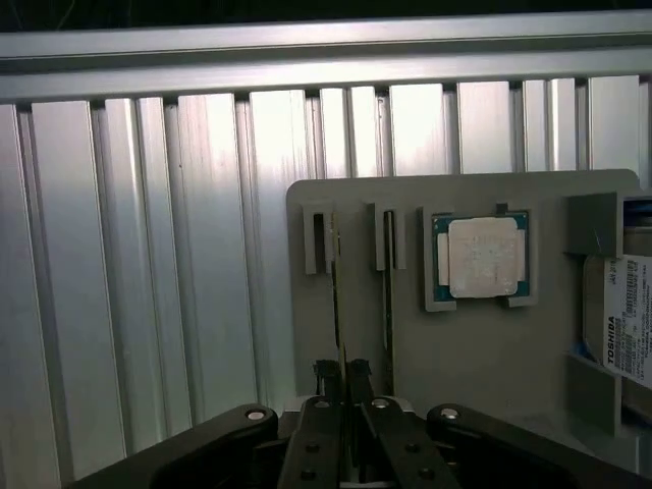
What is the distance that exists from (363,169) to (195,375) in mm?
155

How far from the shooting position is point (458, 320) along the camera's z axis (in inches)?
9.07

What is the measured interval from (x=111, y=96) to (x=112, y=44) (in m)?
0.027

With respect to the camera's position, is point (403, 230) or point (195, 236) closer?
point (403, 230)

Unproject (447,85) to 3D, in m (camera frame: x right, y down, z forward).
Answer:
(0.072, -0.097, 0.234)

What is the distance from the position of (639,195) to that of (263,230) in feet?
0.632

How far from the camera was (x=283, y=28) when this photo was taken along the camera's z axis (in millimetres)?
223

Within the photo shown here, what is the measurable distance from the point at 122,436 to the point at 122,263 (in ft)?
0.337

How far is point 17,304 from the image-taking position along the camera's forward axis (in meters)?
0.227

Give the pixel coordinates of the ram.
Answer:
(338,305)

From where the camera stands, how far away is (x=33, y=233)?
225mm

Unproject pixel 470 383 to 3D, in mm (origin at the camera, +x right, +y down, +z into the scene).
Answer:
(85, 78, 234)

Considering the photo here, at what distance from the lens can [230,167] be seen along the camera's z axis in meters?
0.229

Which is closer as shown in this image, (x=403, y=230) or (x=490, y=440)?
(x=490, y=440)

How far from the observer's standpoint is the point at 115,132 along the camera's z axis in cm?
22.4

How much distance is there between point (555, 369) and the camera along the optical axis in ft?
0.774

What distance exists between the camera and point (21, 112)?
223mm
